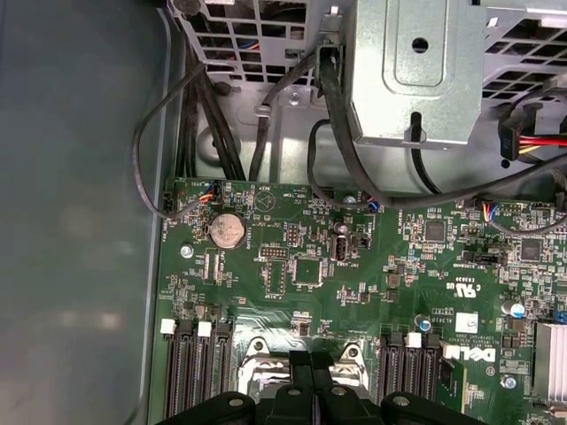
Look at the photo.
Depth-wise, of the spot at (62, 264) and the spot at (481, 287), the nearer is the spot at (62, 264).
The spot at (144, 304) lies at roughly 19.8 centimeters from the camera.
The estimated depth of the spot at (255, 62) from the camera is 19.1 centimeters.
The spot at (358, 257) lies at roughly 20.7 centimeters from the camera.
A straight line from the spot at (62, 264) to the spot at (255, 62) would be 13.8 centimeters long.
The camera sees the spot at (207, 87) at a depth of 21.3 centimeters.
